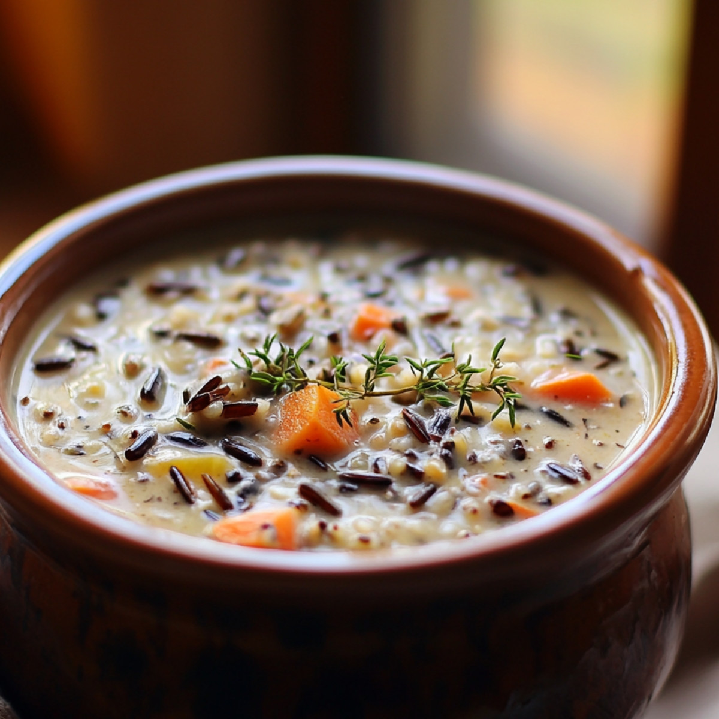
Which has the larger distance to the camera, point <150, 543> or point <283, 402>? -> Point <283, 402>
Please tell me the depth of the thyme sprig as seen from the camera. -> About 28 centimeters
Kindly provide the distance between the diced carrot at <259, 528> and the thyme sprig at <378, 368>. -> About 5 centimeters
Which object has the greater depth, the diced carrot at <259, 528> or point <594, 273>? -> Point <594, 273>
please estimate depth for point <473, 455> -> About 27 centimeters
